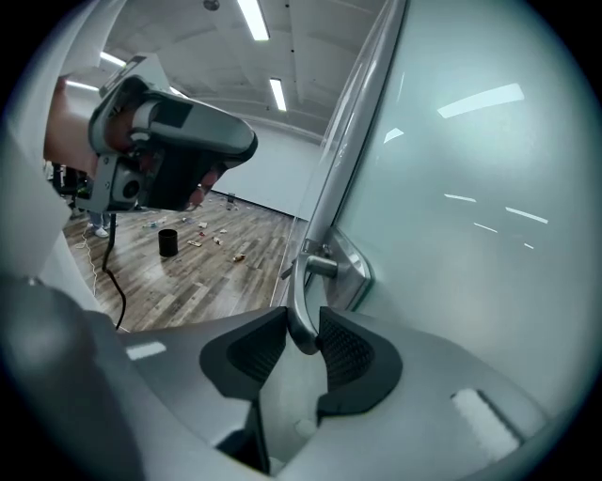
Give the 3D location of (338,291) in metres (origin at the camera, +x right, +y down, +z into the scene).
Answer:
(0.036, 0.055, 0.135)

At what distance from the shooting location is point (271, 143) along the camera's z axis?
3.493 m

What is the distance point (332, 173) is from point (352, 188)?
47mm

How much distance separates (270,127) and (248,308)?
14.214ft

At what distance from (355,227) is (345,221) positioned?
0.130ft

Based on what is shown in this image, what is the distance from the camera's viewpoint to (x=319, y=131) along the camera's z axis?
11.432ft

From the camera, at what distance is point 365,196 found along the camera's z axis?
0.671ft

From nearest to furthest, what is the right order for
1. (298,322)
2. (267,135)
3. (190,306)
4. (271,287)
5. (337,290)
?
1. (298,322)
2. (337,290)
3. (190,306)
4. (271,287)
5. (267,135)

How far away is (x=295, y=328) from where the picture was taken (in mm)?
84

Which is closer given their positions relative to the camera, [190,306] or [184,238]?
[190,306]

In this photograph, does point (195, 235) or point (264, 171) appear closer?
point (195, 235)

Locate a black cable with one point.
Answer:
(111, 275)

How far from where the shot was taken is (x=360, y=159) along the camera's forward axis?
236 millimetres

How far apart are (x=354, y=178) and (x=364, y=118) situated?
0.114 m

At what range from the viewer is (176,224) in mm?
1795

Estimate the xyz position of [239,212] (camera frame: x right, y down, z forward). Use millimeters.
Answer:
(-1456, -563, 3083)

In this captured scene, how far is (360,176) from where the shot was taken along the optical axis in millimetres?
231

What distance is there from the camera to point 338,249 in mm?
152
